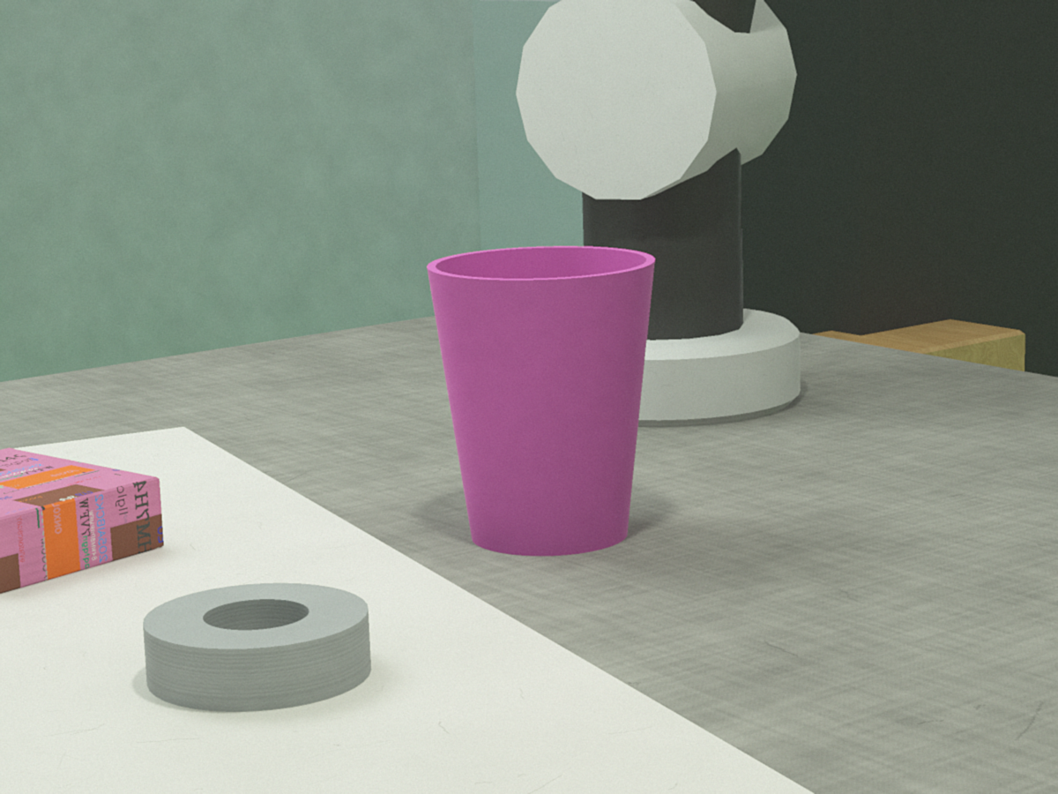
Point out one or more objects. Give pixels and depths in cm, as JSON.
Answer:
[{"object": "cup", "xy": [545, 390], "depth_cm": 80.8}]

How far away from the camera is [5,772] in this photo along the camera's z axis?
0.631 m

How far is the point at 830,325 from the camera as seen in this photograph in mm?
2428

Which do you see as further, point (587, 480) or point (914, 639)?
point (587, 480)

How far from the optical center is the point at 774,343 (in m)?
1.042

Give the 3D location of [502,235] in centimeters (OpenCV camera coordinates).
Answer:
(-3.1, -18.6, 269.6)

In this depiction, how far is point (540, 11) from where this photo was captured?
8.450ft

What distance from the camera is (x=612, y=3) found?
100.5 centimetres

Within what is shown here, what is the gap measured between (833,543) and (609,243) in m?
0.257

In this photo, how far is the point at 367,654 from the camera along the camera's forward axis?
699mm

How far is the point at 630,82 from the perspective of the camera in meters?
1.008

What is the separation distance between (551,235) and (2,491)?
1810mm

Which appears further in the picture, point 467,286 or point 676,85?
point 676,85

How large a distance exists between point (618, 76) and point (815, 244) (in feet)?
4.731

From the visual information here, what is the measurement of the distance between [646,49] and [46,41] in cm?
246.5

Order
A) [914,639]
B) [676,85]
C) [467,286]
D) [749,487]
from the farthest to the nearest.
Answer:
[676,85], [749,487], [467,286], [914,639]

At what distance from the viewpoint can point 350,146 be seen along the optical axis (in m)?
3.256

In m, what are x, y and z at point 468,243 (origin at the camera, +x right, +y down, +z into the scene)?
(-0.084, -0.213, 3.246)
